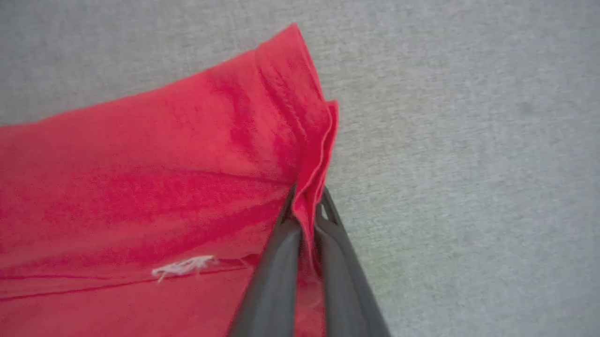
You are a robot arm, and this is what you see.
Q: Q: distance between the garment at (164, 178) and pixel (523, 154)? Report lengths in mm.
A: 174
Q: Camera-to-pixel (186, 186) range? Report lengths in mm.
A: 102
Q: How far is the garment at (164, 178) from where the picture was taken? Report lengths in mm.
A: 101
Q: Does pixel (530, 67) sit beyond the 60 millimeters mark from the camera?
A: Yes
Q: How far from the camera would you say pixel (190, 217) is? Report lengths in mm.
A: 104
